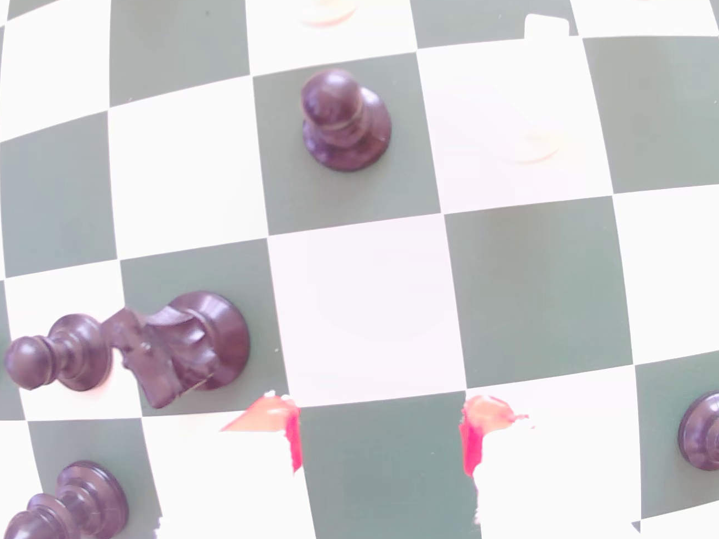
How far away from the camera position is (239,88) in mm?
147

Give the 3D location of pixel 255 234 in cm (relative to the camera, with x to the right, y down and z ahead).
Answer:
(-2.2, -0.8, 14.6)

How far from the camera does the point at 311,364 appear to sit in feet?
0.47

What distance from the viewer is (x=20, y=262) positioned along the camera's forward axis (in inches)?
6.02

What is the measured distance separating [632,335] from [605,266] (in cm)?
1.6

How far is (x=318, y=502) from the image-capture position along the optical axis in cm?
14.4

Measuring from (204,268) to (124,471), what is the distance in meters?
0.05

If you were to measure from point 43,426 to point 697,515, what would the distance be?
162 millimetres

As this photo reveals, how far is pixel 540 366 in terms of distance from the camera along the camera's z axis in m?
0.14

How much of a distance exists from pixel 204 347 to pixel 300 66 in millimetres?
65

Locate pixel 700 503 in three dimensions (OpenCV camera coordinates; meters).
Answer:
(0.079, 0.055, 0.134)

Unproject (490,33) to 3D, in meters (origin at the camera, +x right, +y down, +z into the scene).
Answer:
(0.028, -0.053, 0.141)

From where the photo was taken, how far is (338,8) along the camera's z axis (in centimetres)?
14.2

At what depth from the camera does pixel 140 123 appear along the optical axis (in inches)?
5.90

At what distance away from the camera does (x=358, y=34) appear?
14.4 cm

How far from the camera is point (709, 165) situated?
136 mm

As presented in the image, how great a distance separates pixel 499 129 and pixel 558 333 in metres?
0.04

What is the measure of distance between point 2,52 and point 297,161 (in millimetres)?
97
